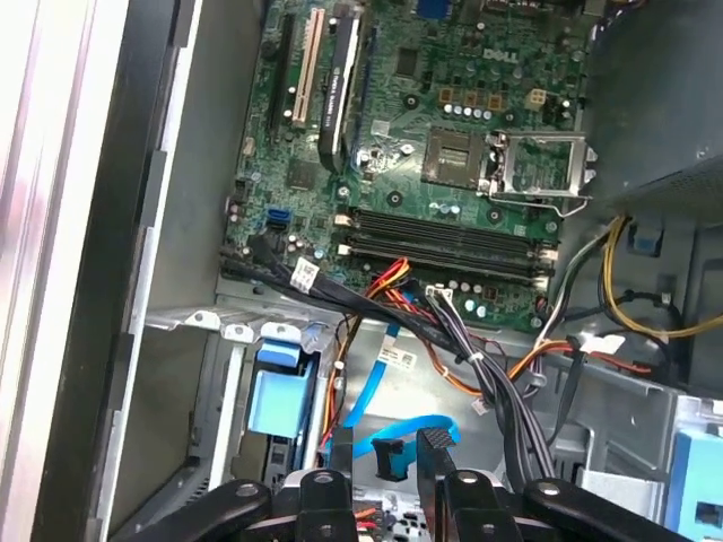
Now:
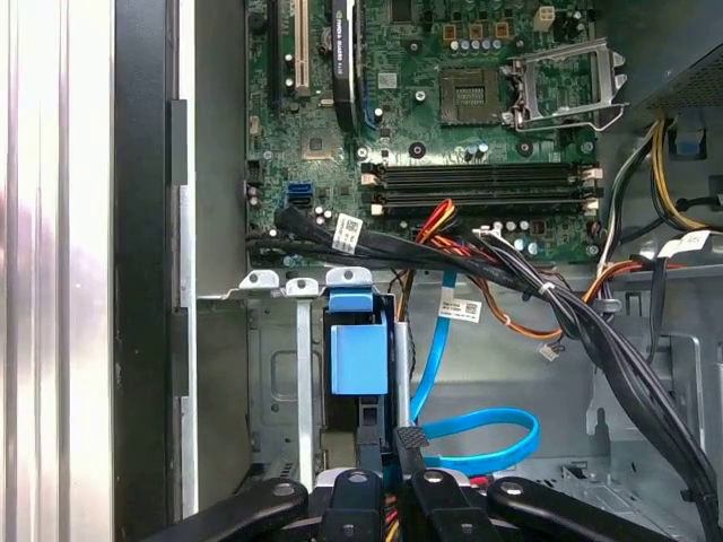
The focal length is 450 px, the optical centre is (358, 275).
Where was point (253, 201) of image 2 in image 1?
[233, 218]
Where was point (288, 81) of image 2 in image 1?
[287, 112]
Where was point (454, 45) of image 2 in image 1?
[448, 108]
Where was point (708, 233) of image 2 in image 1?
[626, 338]
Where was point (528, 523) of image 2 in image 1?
on the gripper
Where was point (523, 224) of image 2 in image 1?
[477, 287]
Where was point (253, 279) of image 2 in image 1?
[198, 318]
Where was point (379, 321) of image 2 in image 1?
[303, 373]
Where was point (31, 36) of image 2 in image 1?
[56, 17]
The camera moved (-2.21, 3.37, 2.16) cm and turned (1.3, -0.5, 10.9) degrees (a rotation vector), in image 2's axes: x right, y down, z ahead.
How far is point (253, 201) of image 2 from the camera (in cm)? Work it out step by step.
Match in image 1: (233, 218)
Lens distortion: small
Corrected for the turn = (233, 218) rotated by (-1.3, 0.5, -10.9) degrees = (230, 253)
Disparity in y = 253 - 201 = 52 px
Pixels from centre = 253 - 275 = -22 px
Depth = (focal length * move down - pixels from centre * move ahead) / disparity = (450 * 3.37 - (-22) * 2.16) / 52 = (1516.5 - (-47.52)) / 52 = 1564.02 / 52 = 30.1 cm
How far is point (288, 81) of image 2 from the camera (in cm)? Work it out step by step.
Match in image 1: (287, 112)
Lens distortion: small
Corrected for the turn = (287, 112) rotated by (-1.3, 0.5, -10.9) degrees = (263, 139)
Disparity in y = 139 - 81 = 58 px
Pixels from centre = 139 - 275 = -136 px
Depth = (focal length * move down - pixels from centre * move ahead) / disparity = (450 * 3.37 - (-136) * 2.16) / 58 = (1516.5 - (-293.76)) / 58 = 1810.26 / 58 = 31.2 cm
